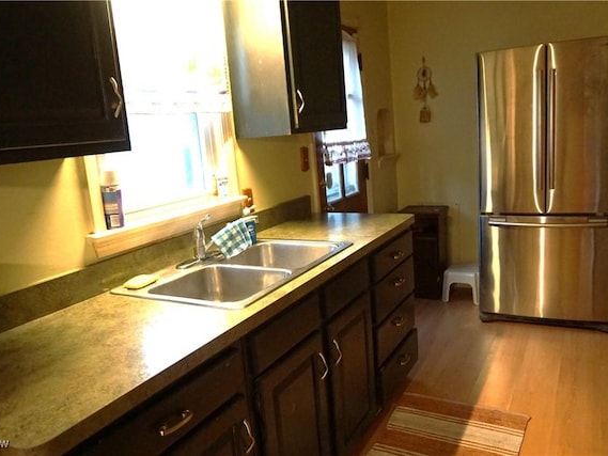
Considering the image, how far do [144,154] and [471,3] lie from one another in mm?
2968

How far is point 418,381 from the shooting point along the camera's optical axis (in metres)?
2.71

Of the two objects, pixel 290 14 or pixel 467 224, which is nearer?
pixel 290 14

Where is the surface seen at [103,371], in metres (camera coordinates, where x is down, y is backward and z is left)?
(0.31, -1.10, 0.44)

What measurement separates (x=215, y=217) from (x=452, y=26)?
8.94 ft

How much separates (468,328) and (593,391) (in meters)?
0.92

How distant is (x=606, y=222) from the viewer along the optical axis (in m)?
2.99

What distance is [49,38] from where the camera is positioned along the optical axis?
1.21 meters

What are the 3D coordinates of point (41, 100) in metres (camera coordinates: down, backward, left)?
(-0.30, -1.19, 0.62)

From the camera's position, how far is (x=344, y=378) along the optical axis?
1.94 meters

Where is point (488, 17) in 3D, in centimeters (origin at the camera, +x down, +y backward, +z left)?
(-154, -377, -135)

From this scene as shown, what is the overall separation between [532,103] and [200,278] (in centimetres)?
225

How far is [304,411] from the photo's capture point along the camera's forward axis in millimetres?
1671

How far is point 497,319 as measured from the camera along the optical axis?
11.3 ft

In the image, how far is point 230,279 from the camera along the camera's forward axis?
6.31 feet

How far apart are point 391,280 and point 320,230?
398 mm

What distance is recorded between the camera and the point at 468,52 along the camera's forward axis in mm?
3881

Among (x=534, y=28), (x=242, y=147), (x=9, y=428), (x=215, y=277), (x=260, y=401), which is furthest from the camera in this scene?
(x=534, y=28)

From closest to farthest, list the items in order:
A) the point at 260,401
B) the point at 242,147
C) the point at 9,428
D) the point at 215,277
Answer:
the point at 9,428, the point at 260,401, the point at 215,277, the point at 242,147

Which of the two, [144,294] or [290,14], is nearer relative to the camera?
[144,294]

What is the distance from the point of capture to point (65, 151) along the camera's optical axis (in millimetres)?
1274

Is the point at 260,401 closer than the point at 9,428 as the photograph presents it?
No

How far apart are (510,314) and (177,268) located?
2.39m
